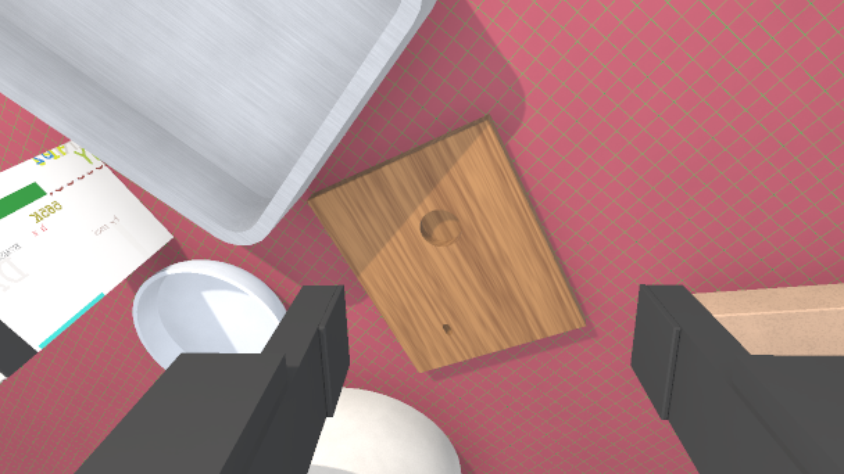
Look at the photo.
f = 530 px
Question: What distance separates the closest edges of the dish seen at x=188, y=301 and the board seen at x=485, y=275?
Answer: 2.4 in

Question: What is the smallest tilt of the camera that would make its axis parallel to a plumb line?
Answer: 31°

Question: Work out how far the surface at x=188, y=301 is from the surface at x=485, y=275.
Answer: 8.3 in

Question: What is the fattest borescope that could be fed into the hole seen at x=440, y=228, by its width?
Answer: 1.0 in

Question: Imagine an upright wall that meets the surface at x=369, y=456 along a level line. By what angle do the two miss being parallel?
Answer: 4°

